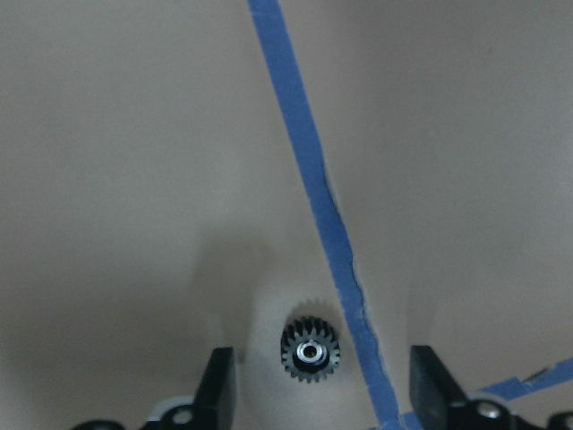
Compute the depth of the surface at (61, 173) in camera coordinates. (in m) Roughly is fine.
0.14

What's the distance from my viewpoint to the surface at (156, 408)? (in m) Roughly is fine.
0.16

Not the pixel distance, the real one: how far is the surface at (131, 394) from the surface at (173, 137)? (in m) Roughly is fine.
0.10

How much distance separates the camera from the surface at (173, 137)? (in m) Roughly is fine.
0.14

Of the surface at (48, 415) and the surface at (214, 404), which is a longer way from the camera?
surface at (48, 415)

